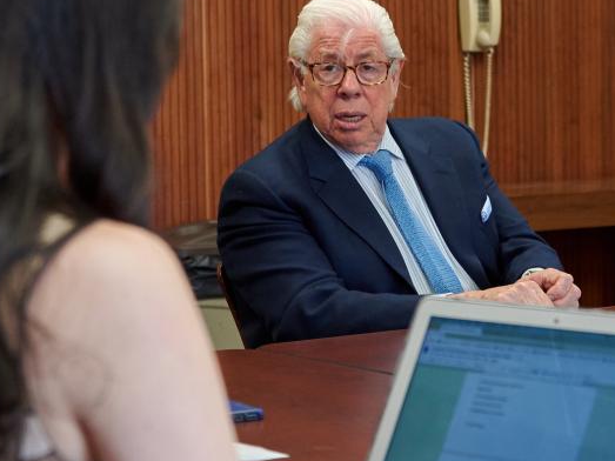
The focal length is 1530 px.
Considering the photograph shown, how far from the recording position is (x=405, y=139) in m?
3.15

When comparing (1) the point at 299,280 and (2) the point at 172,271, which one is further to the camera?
(1) the point at 299,280

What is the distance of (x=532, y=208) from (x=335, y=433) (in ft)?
9.94

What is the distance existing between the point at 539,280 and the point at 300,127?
59 cm

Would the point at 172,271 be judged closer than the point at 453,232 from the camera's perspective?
Yes

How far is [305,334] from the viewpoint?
2.71 m

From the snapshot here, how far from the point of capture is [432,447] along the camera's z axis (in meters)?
1.26

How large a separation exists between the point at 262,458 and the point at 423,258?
148 centimetres

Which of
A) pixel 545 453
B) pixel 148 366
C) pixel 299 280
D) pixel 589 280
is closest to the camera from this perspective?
pixel 148 366

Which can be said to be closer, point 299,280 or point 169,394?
point 169,394

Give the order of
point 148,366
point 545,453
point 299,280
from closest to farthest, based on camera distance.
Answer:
point 148,366, point 545,453, point 299,280

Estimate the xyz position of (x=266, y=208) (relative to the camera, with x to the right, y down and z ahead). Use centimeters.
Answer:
(-8, -4, 288)

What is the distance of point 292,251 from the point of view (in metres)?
2.82

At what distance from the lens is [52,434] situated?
2.93ft

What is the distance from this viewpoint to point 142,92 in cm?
96

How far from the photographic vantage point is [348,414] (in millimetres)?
1774

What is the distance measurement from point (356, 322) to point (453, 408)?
1396mm

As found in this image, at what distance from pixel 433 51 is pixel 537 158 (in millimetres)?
616

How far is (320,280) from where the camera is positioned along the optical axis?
109 inches

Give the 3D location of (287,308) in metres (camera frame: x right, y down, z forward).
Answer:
(-0.04, 0.14, 2.74)

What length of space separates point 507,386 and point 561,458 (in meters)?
0.08

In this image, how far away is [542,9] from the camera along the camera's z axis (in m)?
5.34

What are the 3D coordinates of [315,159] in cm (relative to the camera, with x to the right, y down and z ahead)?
(2, -14, 297)
